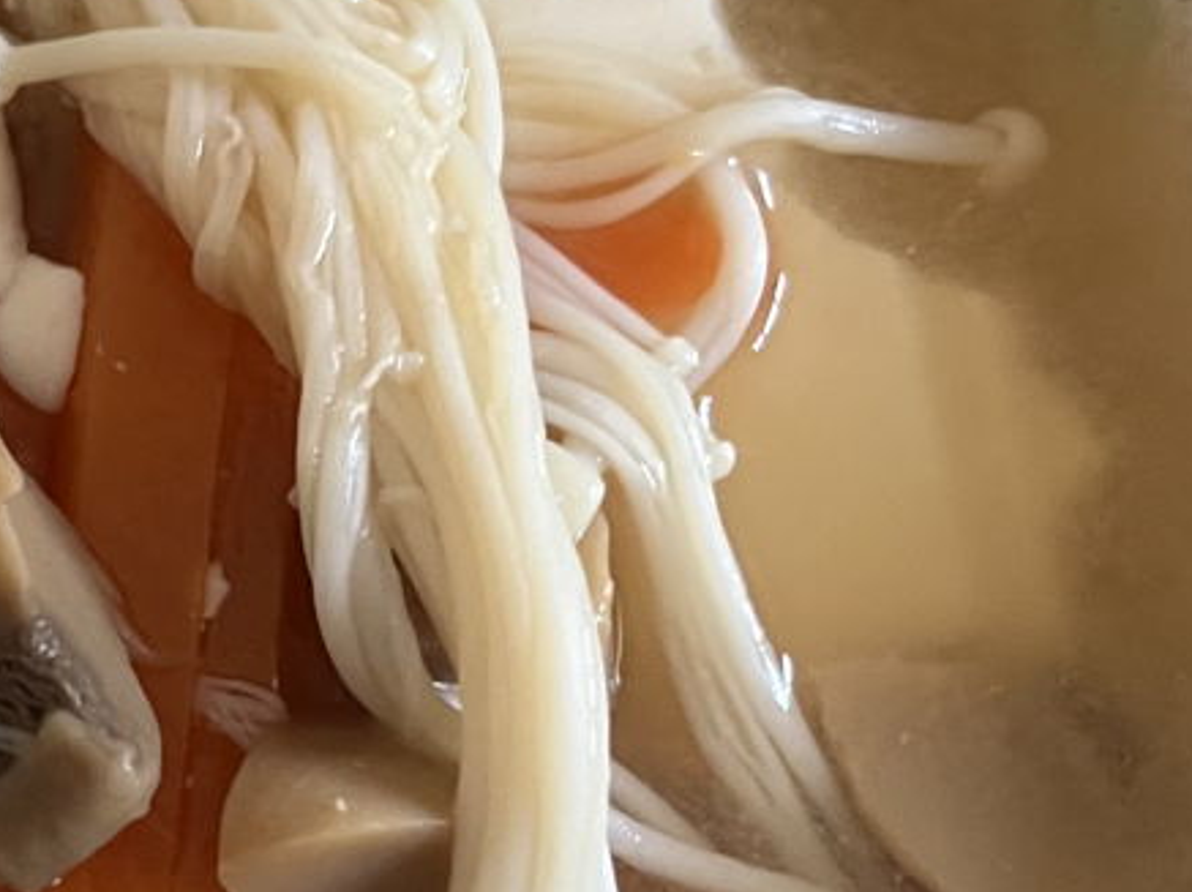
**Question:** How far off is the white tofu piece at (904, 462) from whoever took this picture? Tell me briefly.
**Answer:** 9.8 inches.

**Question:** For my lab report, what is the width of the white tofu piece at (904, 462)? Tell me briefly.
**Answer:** 0.9 inches or so.

